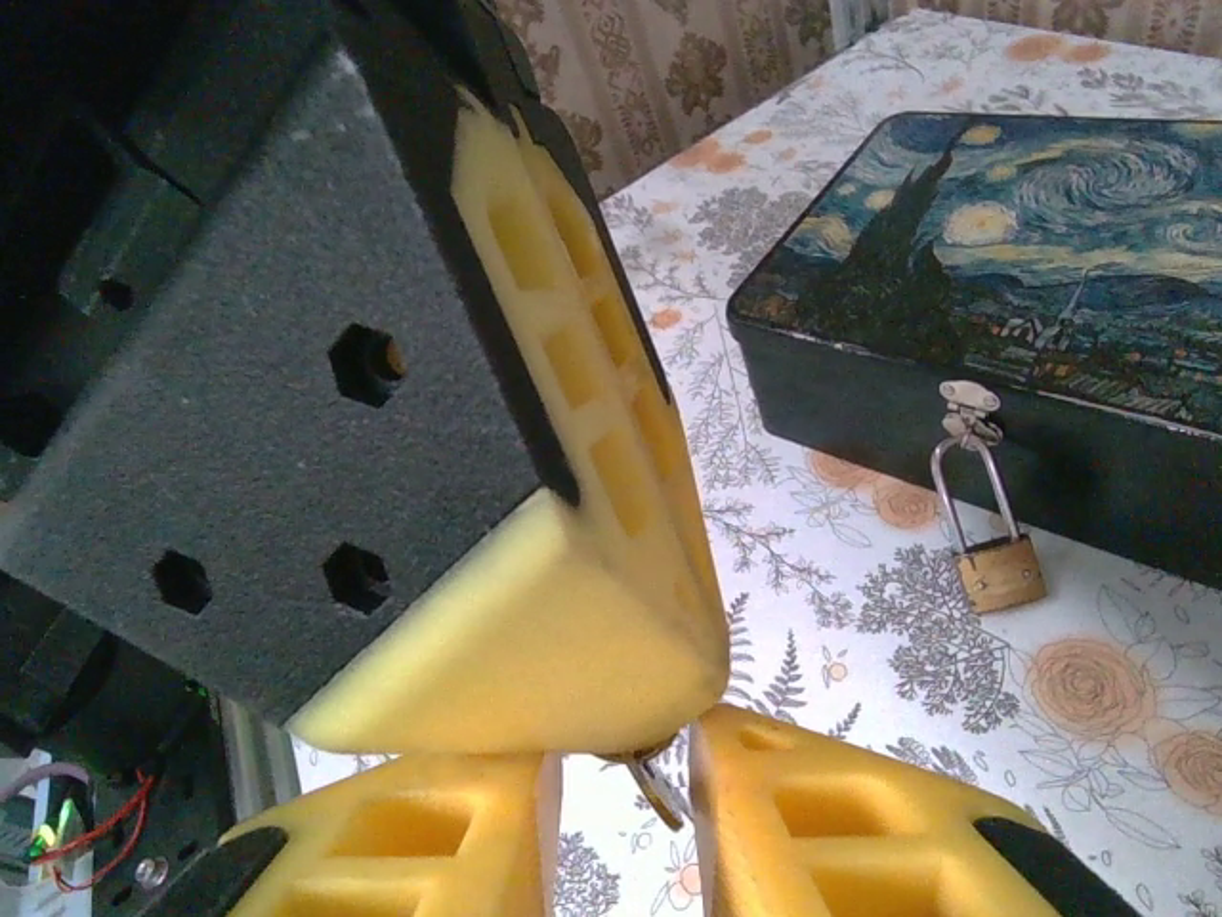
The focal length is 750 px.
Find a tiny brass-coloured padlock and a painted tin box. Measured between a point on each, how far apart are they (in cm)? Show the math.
Tiny brass-coloured padlock: pixel (999, 572), depth: about 29.6 cm
Painted tin box: pixel (1024, 256), depth: about 30.9 cm
Gap across the image: about 13.1 cm
Depth gap = 30.9 - 29.6 = 1.3 cm
Straight-line distance = sqrt(gap across the image^2 + depth gap^2) = sqrt(13.1^2 + 1.3^2) = 13.2 cm
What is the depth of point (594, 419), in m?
0.068
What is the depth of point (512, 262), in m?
0.061
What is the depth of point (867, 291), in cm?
32.9
